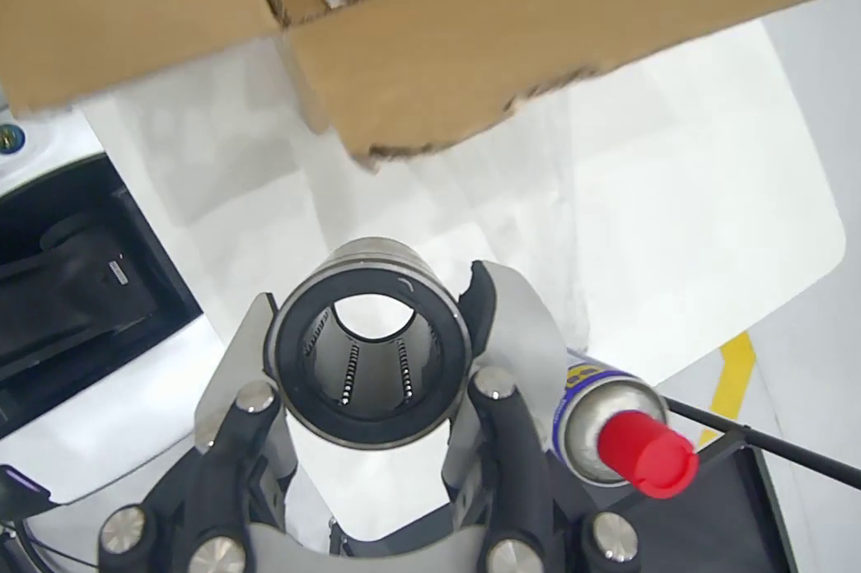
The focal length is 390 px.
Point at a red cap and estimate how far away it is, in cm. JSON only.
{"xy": [638, 448], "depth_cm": 17.4}
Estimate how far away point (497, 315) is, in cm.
9.6
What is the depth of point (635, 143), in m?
0.351
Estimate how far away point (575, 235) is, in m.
0.357
